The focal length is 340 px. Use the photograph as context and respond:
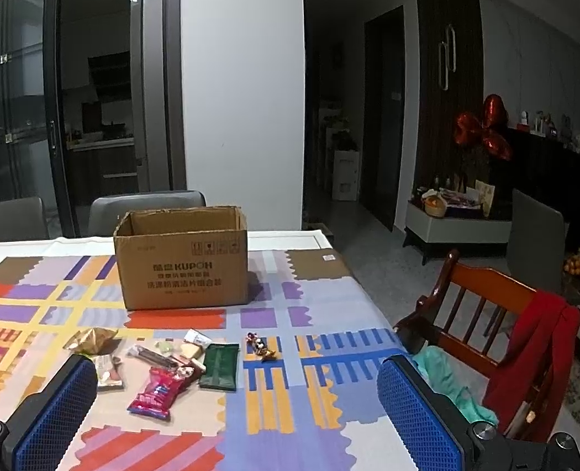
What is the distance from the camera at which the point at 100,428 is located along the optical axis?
332 millimetres

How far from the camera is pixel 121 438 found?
0.326 meters

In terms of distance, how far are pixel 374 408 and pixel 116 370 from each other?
36.8cm

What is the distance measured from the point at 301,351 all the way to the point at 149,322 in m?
0.274

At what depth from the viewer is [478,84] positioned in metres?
2.420

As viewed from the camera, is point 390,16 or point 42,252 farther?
point 390,16

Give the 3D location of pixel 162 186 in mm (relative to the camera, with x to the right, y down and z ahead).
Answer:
(-701, -280, 1786)

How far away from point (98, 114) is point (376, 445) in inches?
165.22

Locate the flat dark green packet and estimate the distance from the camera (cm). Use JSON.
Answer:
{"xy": [222, 366], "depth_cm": 46.4}

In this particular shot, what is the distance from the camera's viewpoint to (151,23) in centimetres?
147.4

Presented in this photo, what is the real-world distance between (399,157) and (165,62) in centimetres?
221.7

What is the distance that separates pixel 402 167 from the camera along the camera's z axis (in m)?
2.901

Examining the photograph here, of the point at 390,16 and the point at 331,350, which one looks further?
the point at 390,16

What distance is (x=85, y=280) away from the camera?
2.228ft

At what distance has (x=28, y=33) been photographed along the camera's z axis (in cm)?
125.4

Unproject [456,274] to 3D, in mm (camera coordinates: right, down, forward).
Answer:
(393, 84, 727)

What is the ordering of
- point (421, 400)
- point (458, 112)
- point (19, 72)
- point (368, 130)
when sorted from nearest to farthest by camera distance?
1. point (421, 400)
2. point (19, 72)
3. point (458, 112)
4. point (368, 130)

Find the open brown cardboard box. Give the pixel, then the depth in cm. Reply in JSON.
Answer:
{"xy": [184, 257], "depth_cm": 56.6}

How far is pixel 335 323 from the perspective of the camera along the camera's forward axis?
594mm
